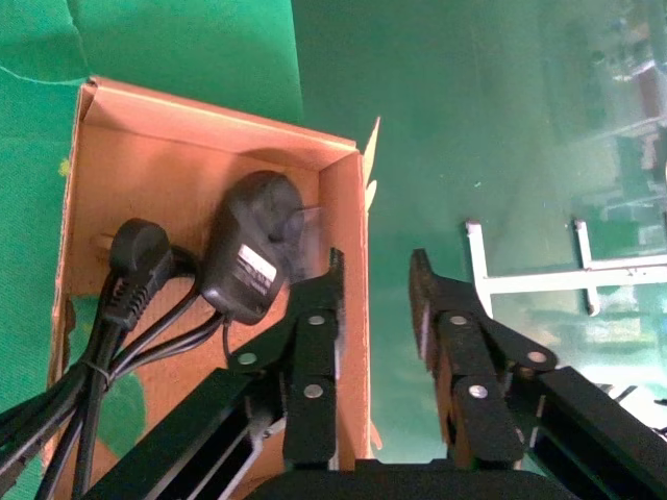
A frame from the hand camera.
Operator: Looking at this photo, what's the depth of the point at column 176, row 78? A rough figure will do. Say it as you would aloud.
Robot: three hundred twelve millimetres
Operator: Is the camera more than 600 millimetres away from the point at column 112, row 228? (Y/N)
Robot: N
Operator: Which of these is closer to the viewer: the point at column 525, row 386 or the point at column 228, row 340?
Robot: the point at column 525, row 386
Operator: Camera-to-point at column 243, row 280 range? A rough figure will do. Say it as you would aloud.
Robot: two hundred eighty-six millimetres
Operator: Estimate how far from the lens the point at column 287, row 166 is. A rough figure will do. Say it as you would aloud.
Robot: three hundred fifty-one millimetres
